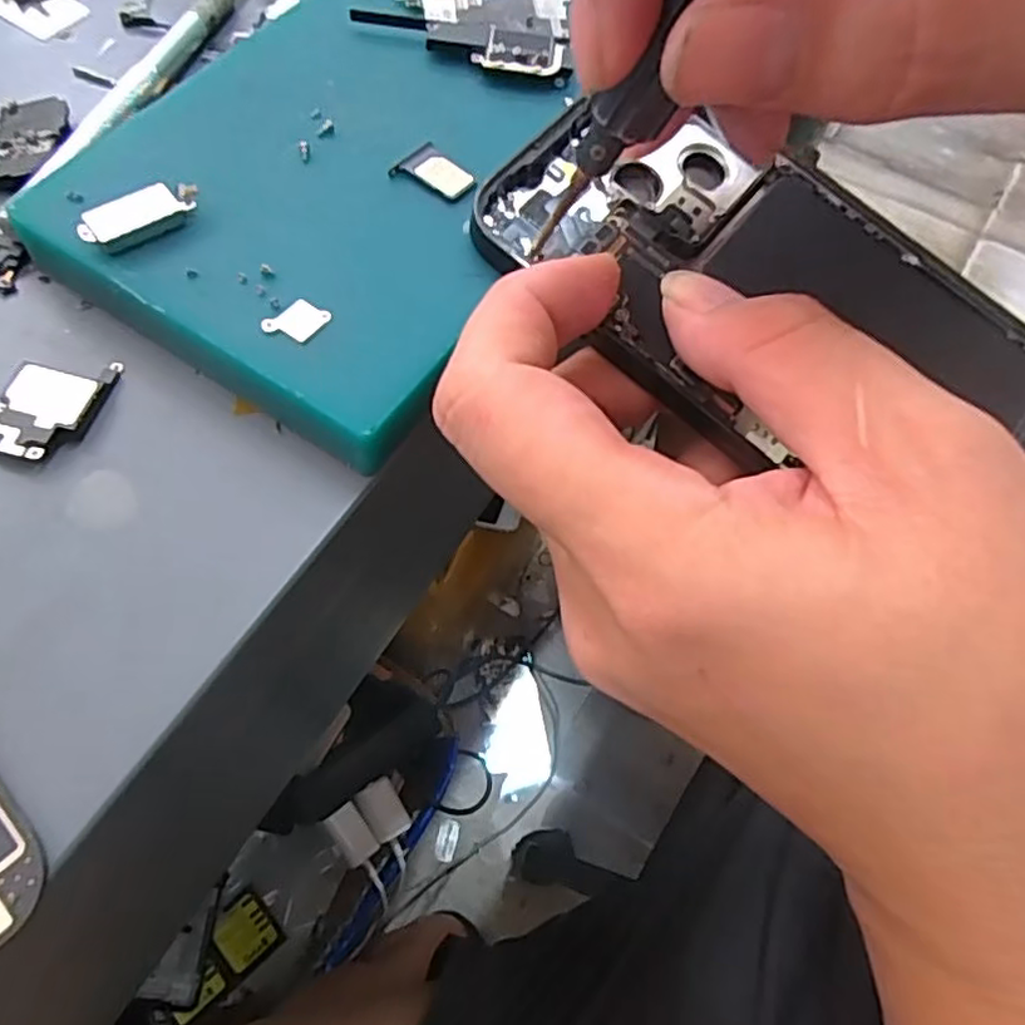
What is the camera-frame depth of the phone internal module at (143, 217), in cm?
17.0
